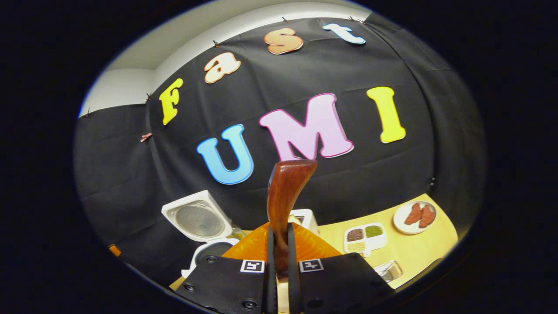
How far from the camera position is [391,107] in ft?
1.508

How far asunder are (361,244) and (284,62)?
3.118ft

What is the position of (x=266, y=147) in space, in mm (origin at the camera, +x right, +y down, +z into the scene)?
(-62, -70, 647)

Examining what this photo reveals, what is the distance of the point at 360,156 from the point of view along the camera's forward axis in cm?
55.6

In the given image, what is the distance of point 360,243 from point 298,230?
1.489 feet

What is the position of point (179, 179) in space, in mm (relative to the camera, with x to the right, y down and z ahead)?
(-672, 148, 752)

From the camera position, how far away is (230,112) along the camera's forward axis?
0.642 meters

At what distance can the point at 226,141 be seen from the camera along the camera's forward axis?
0.685 m

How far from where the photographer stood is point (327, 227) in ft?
1.786

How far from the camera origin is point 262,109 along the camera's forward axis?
607 mm

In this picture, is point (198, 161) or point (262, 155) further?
point (198, 161)

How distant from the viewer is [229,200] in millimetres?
765

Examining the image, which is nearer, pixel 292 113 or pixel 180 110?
pixel 292 113

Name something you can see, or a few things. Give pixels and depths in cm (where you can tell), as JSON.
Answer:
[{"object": "round plate", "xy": [414, 216]}, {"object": "wooden spoon", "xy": [285, 196], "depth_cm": 9.7}, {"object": "small divided dish", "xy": [365, 237], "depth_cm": 36.6}]

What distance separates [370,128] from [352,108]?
13.1 cm

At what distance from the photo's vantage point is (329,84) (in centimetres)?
51.2

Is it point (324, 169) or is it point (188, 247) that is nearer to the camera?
point (324, 169)

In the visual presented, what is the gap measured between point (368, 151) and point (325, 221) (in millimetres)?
467
